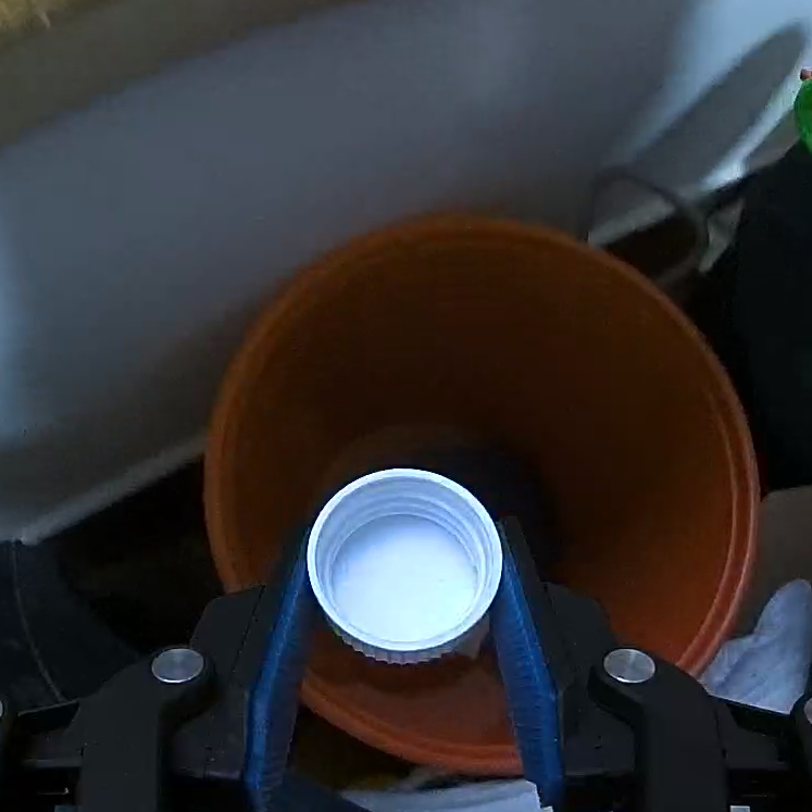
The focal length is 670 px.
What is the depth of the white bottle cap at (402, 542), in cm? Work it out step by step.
Real size ~ 3.2 cm
Edges: (391, 470), (421, 663)
Size in pixels = sqrt((421 - 391)**2 + (663 - 470)**2) = 195 px
Distance = focal length * real size / size in pixels = 670 * 3.2 / 195 = 11.0 cm
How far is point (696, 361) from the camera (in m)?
0.293
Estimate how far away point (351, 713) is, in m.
0.225
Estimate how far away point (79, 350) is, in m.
0.239
